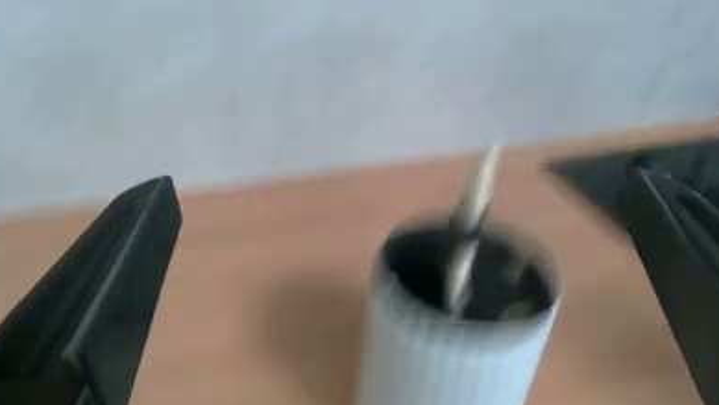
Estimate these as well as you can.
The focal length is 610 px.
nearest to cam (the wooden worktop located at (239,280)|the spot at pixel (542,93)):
The wooden worktop located at (239,280).
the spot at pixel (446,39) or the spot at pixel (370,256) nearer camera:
The spot at pixel (370,256).
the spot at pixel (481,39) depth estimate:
0.910 metres.
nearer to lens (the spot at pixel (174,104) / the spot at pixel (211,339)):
The spot at pixel (211,339).
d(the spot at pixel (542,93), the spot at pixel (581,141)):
0.123 metres.
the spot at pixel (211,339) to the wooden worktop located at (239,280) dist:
0.095 metres.
